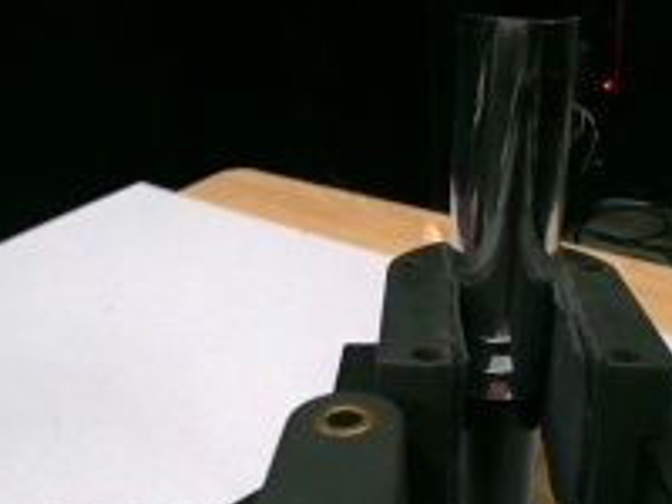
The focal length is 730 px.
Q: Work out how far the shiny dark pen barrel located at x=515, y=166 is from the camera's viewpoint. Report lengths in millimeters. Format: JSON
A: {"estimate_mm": 84}
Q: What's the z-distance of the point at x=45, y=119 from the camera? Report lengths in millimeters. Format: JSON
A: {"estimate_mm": 1260}
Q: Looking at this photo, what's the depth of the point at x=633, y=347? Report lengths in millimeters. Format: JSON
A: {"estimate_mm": 73}
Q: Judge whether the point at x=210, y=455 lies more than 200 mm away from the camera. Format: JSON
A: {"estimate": true}
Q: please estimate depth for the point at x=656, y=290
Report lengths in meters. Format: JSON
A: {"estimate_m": 0.423}
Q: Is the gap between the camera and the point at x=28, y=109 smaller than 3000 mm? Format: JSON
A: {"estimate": true}
